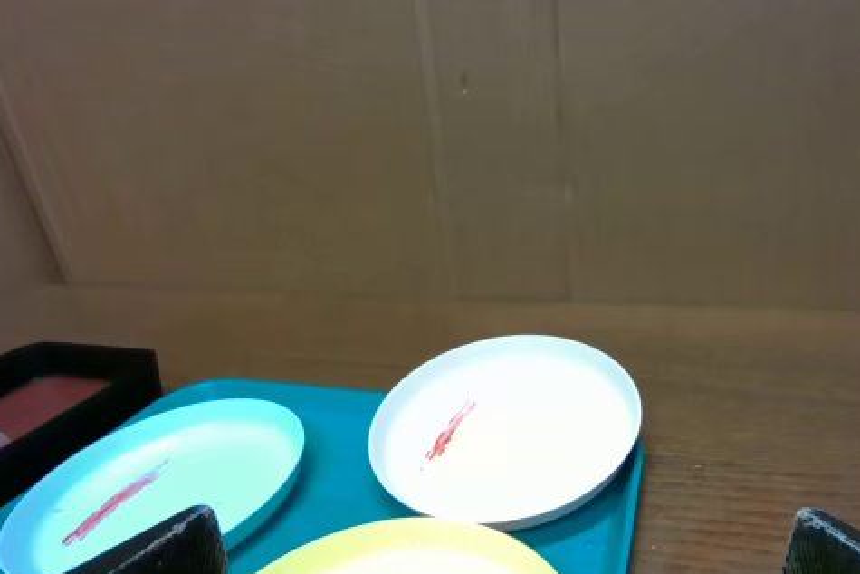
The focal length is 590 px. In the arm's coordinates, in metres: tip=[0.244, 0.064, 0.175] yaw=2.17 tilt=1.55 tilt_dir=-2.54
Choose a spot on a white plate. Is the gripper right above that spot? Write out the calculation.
White plate: at (504, 428)
Spot straight below the gripper: below the picture
Offset right in the picture ≈ -0.017 m
Offset up in the picture ≈ 0.280 m
Picture right, in the arm's axes = (cos(yaw), sin(yaw)) = (cos(2.17), sin(2.17)) = (-0.564, 0.826)
Picture up, in the arm's axes = (-sin(yaw), cos(yaw)) = (-0.826, -0.564)
Move = offset right × picture right + offset up × picture up = -0.017 × (-0.564, 0.826) + 0.280 × (-0.826, -0.564) = (-0.222, -0.172) m
New position = tip + move = (0.244, 0.064) + (-0.222, -0.172) = (0.022, -0.108) m
Length of the move = √((-0.222)² + (-0.172)²) = 0.281 m
Lined up (within 0.02 m)? 0.281 ≥ 0.02, so no
